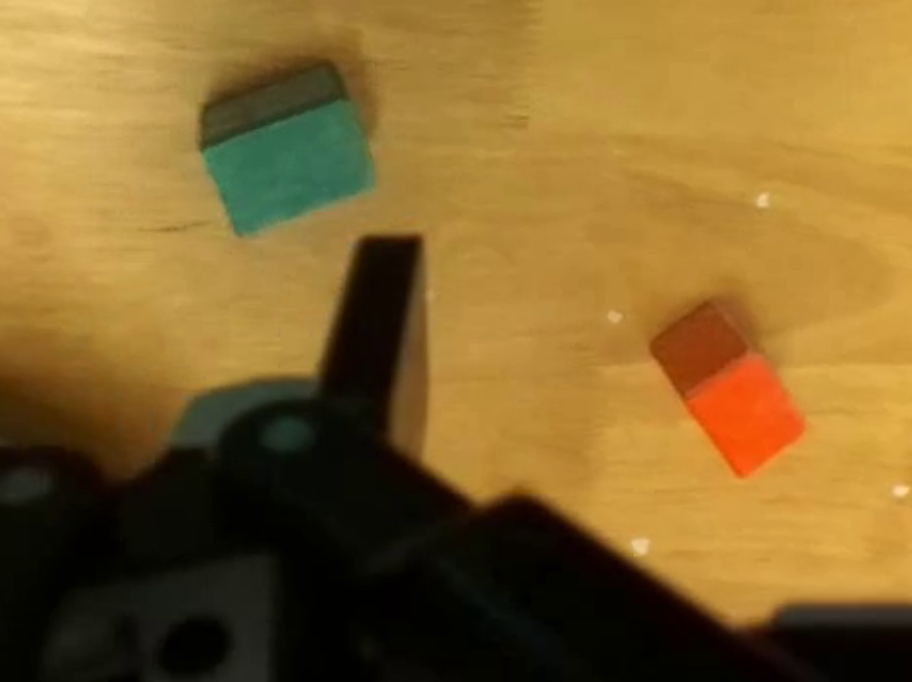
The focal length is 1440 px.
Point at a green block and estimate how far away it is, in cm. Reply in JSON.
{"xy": [279, 132], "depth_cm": 37.2}
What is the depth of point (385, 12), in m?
0.402
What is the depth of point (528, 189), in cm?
42.8
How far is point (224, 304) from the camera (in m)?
0.417
